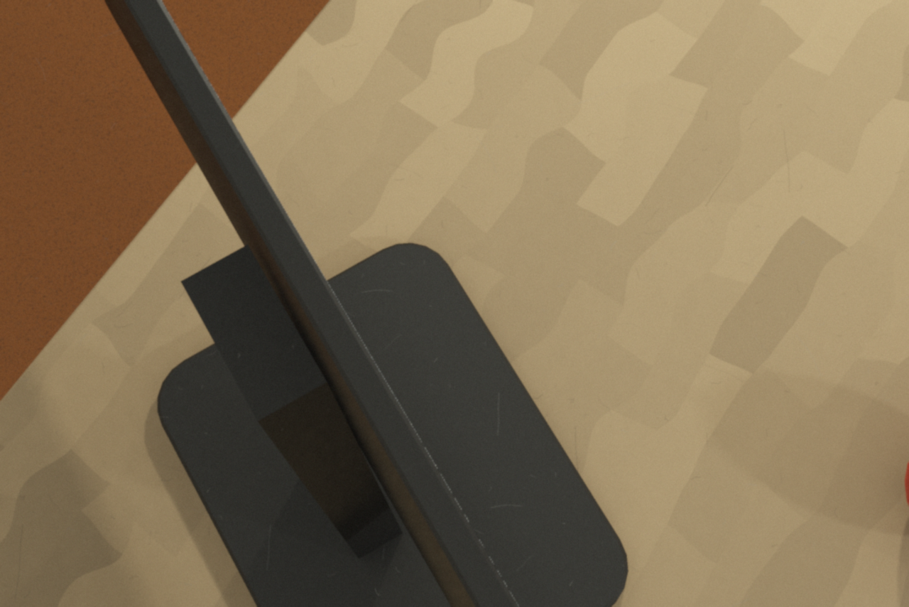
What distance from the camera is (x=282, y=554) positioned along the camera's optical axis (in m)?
0.714

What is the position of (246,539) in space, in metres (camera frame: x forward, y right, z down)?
(0.718, -0.103, 0.117)

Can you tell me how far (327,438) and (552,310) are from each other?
0.880 feet

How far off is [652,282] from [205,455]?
24.8 centimetres

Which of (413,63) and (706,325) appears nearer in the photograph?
(706,325)

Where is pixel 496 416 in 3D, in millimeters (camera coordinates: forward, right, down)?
(731, 21, 57)

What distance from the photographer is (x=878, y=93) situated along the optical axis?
789 mm

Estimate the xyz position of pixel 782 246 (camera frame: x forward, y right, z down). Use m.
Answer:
(0.763, 0.173, -0.030)

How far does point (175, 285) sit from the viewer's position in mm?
775

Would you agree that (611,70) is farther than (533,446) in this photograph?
Yes

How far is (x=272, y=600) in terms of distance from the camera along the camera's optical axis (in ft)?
2.319

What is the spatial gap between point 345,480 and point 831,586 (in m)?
0.270

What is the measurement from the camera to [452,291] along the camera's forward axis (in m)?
0.754

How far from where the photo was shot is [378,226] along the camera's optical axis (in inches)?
30.69

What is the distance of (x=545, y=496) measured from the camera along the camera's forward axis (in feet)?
2.350

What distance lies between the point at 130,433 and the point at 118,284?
8.3cm

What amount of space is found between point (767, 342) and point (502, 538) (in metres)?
0.171

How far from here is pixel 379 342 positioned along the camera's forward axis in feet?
2.452

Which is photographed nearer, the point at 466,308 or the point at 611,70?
the point at 466,308

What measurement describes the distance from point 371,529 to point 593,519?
114mm

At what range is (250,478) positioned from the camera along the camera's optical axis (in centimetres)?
72.8
